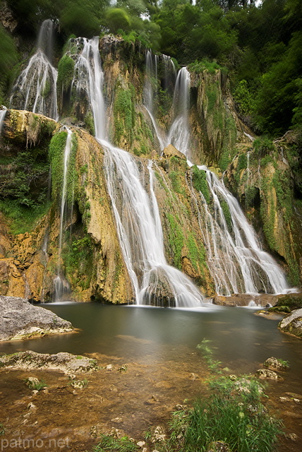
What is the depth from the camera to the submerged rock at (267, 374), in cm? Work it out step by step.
Edge pixels: (255, 374), (280, 376)
Real size across the line of sight ≈ 32.6 cm
Apparent size = √((280 − 255)² + (376 − 374)²) = 25 px
Focal length ≈ 240 px
Depth = focal length × real size / apparent size = 240 × 32.6 / 25 = 313.0 cm
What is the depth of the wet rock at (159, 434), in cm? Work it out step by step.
Edge pixels: (158, 425), (158, 442)
Real size across the line of sight ≈ 13.3 cm
Apparent size = 442 − 425 = 17 px
Depth = focal length × real size / apparent size = 240 × 13.3 / 17 = 187.8 cm
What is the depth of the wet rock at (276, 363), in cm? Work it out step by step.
Edge pixels: (264, 361), (288, 367)
Real size across the line of sight ≈ 36.2 cm
Apparent size = √((288 − 264)² + (367 − 361)²) = 25 px
Depth = focal length × real size / apparent size = 240 × 36.2 / 25 = 347.5 cm
